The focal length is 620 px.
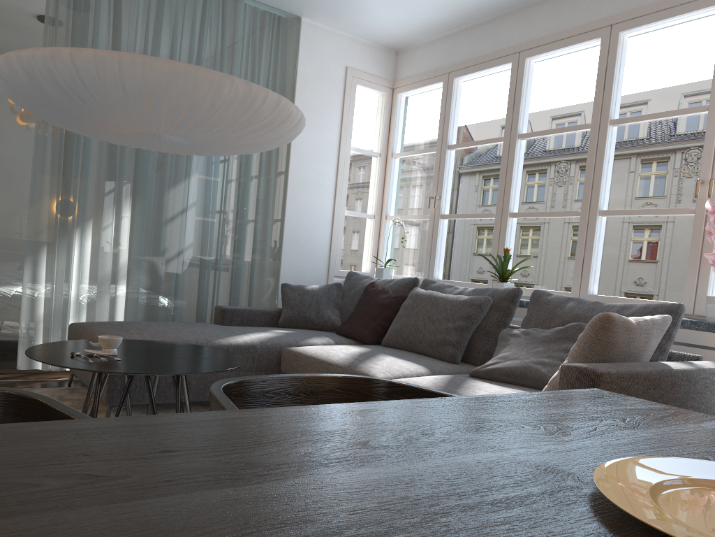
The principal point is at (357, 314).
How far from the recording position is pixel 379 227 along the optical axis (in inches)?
213

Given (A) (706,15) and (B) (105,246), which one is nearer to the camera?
(B) (105,246)

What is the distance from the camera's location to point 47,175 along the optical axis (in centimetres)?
387

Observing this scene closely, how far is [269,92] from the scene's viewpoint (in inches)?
106

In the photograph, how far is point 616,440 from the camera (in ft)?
3.04

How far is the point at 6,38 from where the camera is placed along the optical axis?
3.67 m

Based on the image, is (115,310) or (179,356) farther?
(115,310)

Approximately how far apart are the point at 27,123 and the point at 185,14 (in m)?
1.31

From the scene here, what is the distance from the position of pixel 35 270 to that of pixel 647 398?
11.7ft

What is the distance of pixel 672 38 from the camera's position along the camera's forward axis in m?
24.1

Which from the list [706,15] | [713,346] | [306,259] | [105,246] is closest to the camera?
[713,346]

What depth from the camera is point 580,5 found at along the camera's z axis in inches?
151

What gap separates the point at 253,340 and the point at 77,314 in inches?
51.8

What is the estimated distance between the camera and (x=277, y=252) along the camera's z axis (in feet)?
16.0

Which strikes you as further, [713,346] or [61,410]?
[713,346]

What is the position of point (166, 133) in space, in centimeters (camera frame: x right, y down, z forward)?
(-89, -85, 287)

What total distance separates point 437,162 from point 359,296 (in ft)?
4.22

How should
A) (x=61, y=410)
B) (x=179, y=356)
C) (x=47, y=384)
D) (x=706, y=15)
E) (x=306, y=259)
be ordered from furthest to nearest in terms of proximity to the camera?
(x=706, y=15)
(x=306, y=259)
(x=47, y=384)
(x=179, y=356)
(x=61, y=410)

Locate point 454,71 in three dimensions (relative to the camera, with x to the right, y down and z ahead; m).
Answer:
(0.74, -1.86, 4.72)

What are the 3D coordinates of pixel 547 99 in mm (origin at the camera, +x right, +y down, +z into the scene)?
(8485, -9625, 27636)

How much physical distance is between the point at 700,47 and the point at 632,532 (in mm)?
28270

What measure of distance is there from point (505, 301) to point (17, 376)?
3.05 m

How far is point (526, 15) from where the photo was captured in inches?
164
